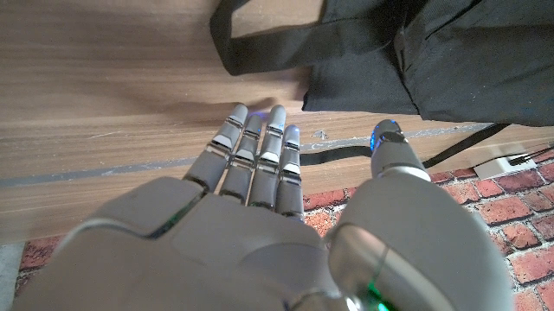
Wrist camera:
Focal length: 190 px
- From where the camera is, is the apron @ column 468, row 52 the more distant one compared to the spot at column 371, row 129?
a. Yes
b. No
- b.
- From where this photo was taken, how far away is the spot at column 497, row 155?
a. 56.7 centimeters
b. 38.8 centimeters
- a.
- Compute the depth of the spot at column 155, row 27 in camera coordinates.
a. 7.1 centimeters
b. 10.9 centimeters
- b.
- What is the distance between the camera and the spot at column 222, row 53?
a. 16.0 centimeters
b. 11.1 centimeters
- b.
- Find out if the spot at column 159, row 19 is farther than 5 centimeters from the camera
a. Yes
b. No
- a.
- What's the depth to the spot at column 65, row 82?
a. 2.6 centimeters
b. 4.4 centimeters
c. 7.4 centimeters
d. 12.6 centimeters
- d.
